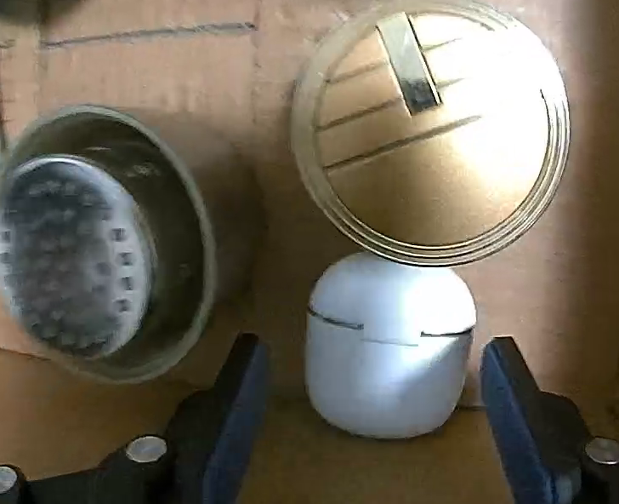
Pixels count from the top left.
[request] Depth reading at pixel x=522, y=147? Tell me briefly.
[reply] 0.113 m, roughly.
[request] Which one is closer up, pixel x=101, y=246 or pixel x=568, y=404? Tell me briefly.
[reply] Pixel x=568, y=404.
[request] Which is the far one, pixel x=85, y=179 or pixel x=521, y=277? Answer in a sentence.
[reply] Pixel x=521, y=277 is the more distant one.
